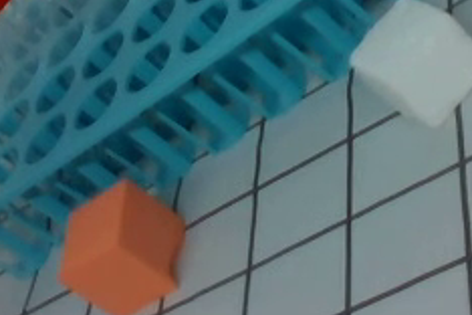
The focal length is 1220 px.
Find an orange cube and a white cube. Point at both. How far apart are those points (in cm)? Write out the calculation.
Orange cube: at (124, 243), depth: about 47.1 cm
White cube: at (414, 57), depth: about 41.9 cm
Gap in the image plane: about 12.5 cm
Depth gap = 47.1 - 41.9 = 5.2 cm
Distance = sqrt(gap in the image plane^2 + depth gap^2) = sqrt(12.5^2 + 5.2^2) = 13.5 cm
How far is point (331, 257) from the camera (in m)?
0.428
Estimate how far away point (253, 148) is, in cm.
50.5
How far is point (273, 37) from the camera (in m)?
0.473
